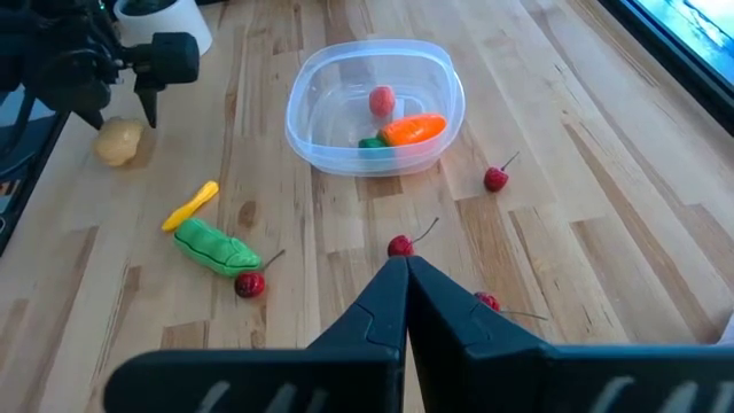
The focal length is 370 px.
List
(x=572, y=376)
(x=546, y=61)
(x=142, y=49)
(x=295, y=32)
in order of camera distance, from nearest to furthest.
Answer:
1. (x=572, y=376)
2. (x=142, y=49)
3. (x=546, y=61)
4. (x=295, y=32)

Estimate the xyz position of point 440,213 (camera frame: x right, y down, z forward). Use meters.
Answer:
(0.065, 0.004, 0.347)

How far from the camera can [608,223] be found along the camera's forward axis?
1.063 feet

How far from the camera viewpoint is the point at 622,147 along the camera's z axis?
36.9cm

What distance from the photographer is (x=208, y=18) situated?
0.620 metres

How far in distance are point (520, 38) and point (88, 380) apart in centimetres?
59.1

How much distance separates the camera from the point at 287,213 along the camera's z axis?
36.7 cm

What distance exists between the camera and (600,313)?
281 millimetres

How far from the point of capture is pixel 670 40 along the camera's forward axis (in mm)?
438

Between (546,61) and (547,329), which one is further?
(546,61)

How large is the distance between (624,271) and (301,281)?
266 millimetres

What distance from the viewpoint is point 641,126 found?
0.382m

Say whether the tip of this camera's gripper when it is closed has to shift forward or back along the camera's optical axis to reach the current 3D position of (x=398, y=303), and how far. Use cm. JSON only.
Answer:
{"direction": "back", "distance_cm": 3.4}

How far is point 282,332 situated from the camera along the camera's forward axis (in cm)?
30.3

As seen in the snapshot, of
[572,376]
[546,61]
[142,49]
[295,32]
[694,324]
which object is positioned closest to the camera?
[572,376]

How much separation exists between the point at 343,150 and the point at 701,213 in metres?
0.318

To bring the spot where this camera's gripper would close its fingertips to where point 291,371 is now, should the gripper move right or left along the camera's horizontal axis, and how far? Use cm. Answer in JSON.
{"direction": "left", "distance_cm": 1.8}

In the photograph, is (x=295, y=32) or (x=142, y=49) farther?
(x=295, y=32)

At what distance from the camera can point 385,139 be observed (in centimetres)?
35.5

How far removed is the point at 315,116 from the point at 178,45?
0.490 ft

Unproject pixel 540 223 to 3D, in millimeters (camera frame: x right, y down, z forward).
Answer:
(150, 12, 331)

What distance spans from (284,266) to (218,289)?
62 millimetres

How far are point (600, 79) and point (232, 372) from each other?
51.0cm

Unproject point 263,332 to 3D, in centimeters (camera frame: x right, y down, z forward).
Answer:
(-8.8, 10.0, 30.4)

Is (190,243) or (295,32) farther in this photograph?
(295,32)

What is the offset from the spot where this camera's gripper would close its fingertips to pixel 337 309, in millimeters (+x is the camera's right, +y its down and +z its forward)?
(-38, 63, 198)

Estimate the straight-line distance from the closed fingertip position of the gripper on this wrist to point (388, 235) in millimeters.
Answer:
232
